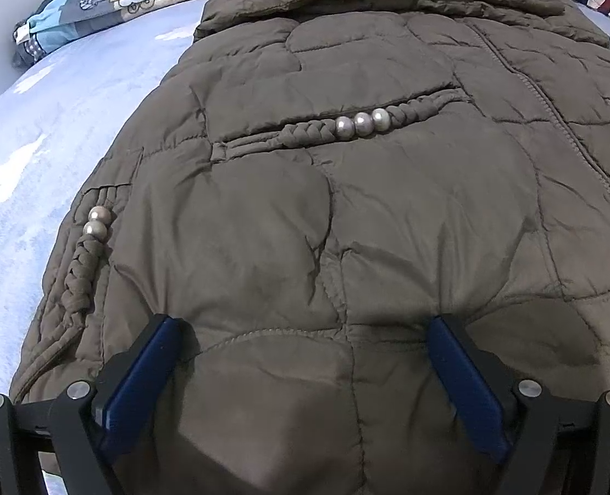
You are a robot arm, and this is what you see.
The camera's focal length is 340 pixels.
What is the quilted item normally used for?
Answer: Keeping the wearer warm
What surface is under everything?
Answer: A light blue and white fabric surface
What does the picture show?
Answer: Two gripper fingers with blue pads press into a brownish quilted jacket with braided, beaded trim, lying on a light blue and white surface.
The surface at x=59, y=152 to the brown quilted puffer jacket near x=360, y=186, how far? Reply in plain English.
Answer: Straight-line distance, the surface at x=59, y=152 to the brown quilted puffer jacket near x=360, y=186: 27.3cm.
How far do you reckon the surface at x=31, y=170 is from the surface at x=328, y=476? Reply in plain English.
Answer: The distance from the surface at x=31, y=170 to the surface at x=328, y=476 is 33.2cm.
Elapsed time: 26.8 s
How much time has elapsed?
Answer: The elapsed time is 26.8 seconds.
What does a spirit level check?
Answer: A spirit level checks whether a surface is perfectly horizontal or vertical.
